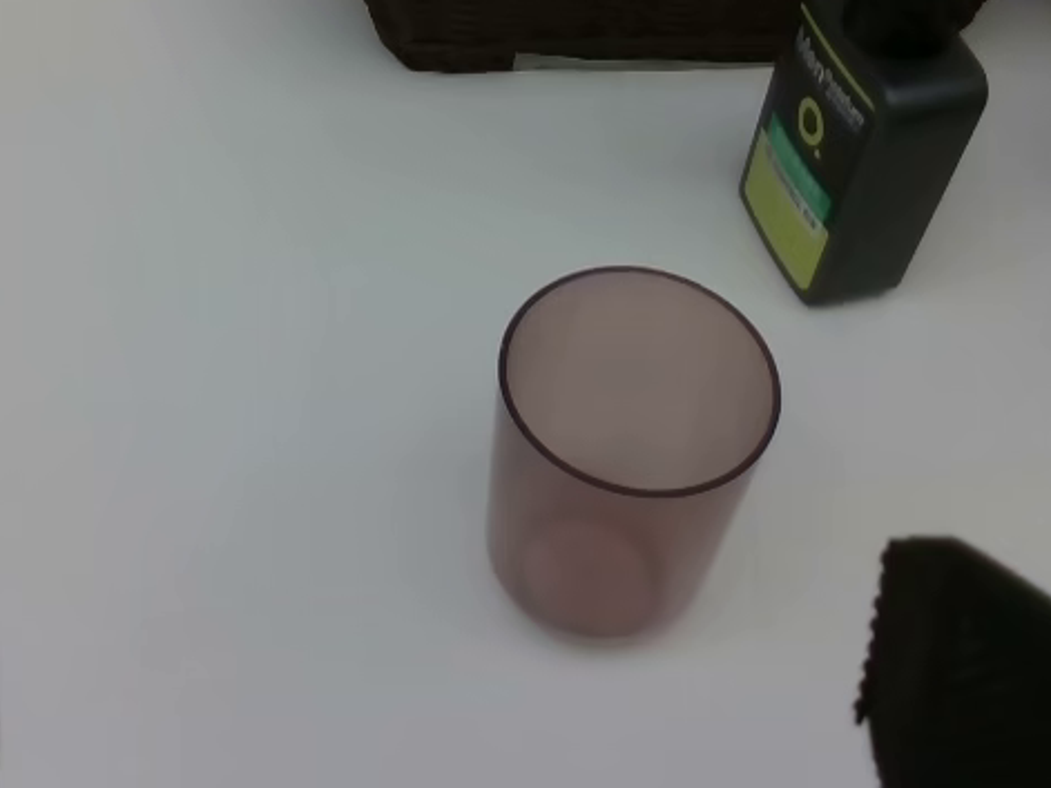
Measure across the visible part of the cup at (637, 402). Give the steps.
Physical size ≈ 9.9 cm
Edges: (622, 634), (647, 271)
Size in pixels = sqrt((647 - 622)^2 + (634 - 271)^2) = 364 px
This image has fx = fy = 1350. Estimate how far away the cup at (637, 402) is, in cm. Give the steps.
Depth = focal length * physical size / size in pixels = 1350 * 9.9 / 364 = 36.7 cm
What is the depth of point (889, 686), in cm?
11.8
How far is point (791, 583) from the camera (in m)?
0.395
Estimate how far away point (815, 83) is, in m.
0.427
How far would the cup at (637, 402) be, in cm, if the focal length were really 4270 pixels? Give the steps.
Depth = focal length * physical size / size in pixels = 4270 * 9.9 / 364 = 116.1 cm
